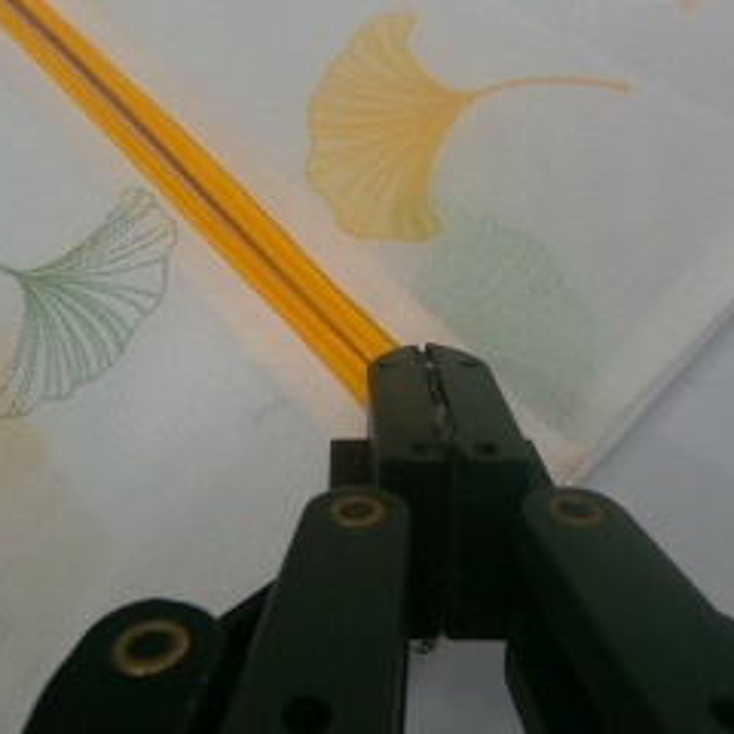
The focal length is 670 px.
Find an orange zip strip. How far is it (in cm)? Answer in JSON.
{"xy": [337, 328], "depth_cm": 11.9}
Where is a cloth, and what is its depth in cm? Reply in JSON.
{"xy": [102, 405], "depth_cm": 13.0}
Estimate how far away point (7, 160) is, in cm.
15.9
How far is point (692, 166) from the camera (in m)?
0.12
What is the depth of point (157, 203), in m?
0.14
